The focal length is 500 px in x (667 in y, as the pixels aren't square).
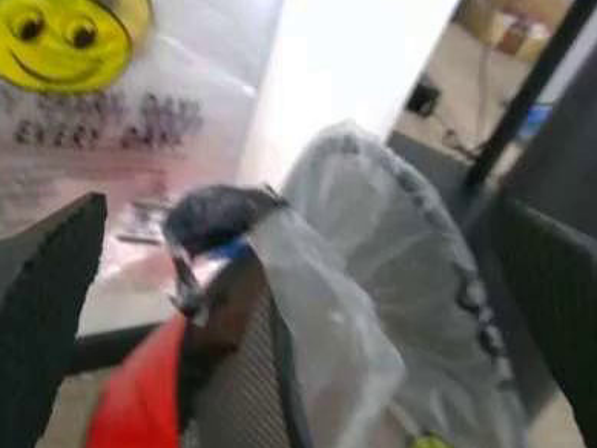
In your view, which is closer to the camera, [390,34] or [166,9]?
[166,9]

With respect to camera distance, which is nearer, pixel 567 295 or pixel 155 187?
pixel 567 295

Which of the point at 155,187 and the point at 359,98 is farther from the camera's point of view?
the point at 359,98

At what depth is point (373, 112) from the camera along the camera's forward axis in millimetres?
686

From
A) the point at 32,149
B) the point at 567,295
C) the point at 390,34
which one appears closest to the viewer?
the point at 567,295

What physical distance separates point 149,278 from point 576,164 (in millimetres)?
595

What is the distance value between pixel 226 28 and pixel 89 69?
0.110 meters

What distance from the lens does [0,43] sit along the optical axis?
0.308 meters

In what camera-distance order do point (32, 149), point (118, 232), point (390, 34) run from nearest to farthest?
1. point (32, 149)
2. point (118, 232)
3. point (390, 34)

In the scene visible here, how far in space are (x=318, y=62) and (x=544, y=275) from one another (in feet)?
1.571

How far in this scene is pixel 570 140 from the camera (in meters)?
0.726

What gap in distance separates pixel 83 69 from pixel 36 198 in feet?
0.287

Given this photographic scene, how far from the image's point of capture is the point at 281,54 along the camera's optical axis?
523 mm

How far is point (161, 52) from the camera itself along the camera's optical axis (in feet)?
1.238

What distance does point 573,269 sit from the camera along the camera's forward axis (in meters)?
0.103

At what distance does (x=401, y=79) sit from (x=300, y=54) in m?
0.199

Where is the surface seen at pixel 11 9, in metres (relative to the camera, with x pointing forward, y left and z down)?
(0.303, 0.185, -0.104)

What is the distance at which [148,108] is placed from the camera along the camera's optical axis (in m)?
0.393

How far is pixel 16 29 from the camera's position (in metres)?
0.309

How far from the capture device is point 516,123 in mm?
1601

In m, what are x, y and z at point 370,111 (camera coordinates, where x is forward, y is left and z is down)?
(0.678, -0.096, -0.114)

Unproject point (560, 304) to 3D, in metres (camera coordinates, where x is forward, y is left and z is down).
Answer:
(0.106, -0.053, 0.012)

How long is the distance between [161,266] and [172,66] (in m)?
0.141
